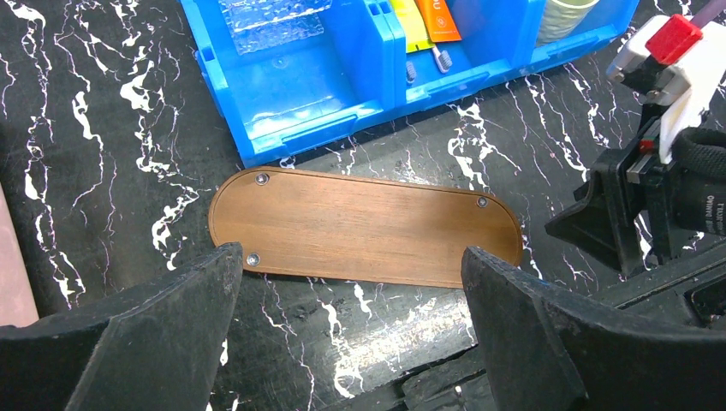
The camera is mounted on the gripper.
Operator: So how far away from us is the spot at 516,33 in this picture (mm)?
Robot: 366 mm
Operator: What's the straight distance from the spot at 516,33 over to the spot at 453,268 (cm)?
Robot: 24.2 cm
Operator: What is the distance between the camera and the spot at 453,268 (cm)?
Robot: 36.0 cm
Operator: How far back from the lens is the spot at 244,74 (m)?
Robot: 0.398 m
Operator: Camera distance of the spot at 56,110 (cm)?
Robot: 36.2 cm
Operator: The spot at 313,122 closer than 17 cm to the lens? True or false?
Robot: False
